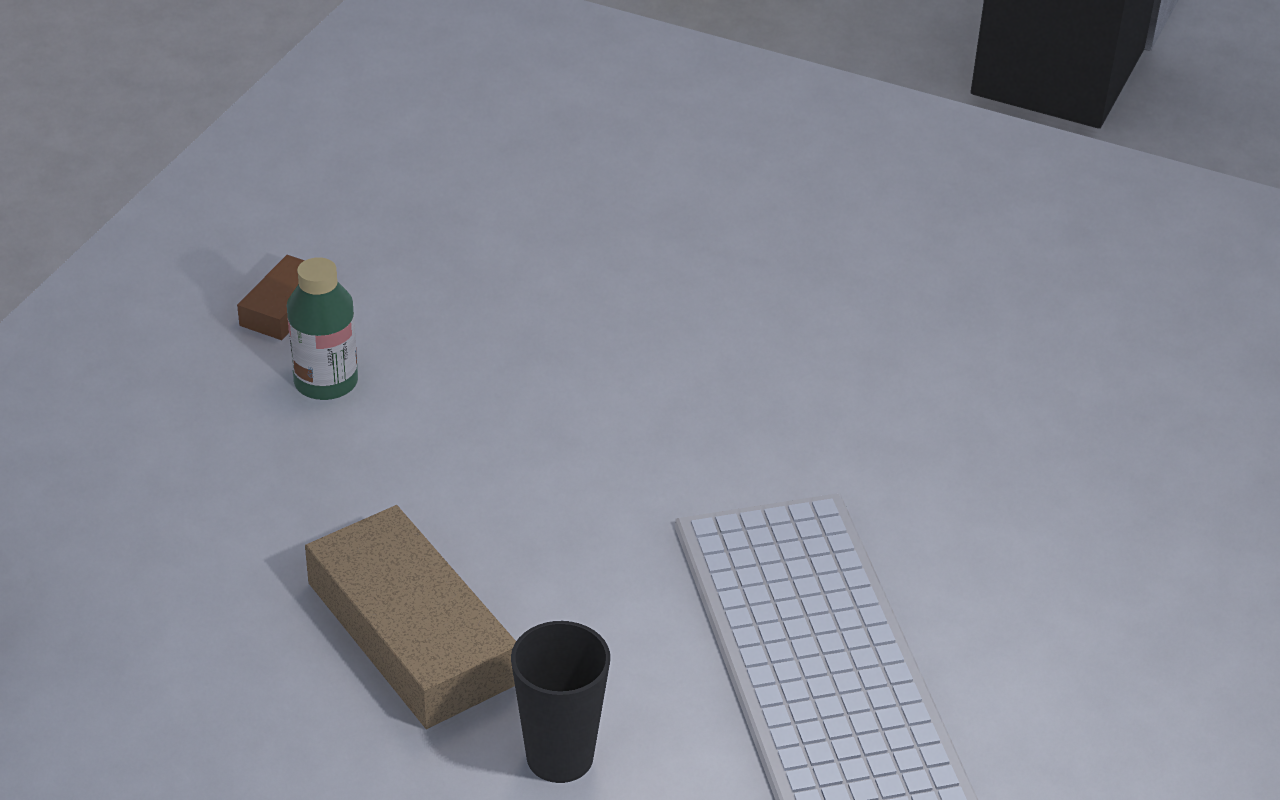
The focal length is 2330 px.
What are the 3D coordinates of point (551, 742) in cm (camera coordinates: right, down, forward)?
(-5.9, 22.7, 154.4)

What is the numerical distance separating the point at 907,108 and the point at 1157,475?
0.523 meters

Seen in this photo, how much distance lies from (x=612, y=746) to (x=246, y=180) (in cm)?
72.7

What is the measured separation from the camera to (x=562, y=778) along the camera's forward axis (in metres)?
1.574

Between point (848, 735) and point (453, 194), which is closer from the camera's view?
point (848, 735)

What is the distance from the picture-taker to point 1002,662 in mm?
1671

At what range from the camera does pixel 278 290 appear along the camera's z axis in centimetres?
193.1

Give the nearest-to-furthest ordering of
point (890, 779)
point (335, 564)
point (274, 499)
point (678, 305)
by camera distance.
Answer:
1. point (890, 779)
2. point (335, 564)
3. point (274, 499)
4. point (678, 305)

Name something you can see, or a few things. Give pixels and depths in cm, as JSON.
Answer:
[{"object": "bottle", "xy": [322, 332], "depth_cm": 181.8}, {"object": "box", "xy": [411, 615], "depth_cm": 163.3}]

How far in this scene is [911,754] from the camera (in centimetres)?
158.3

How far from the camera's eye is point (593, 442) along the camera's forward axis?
183.5 cm

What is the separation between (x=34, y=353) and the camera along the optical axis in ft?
6.223

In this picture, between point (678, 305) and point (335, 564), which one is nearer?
point (335, 564)

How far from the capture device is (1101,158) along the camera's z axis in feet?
7.032

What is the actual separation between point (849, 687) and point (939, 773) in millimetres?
94

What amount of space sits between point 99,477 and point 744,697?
0.536 metres

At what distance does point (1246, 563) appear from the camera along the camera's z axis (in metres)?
1.753

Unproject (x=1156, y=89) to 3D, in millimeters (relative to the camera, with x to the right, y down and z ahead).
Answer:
(752, -452, 3396)
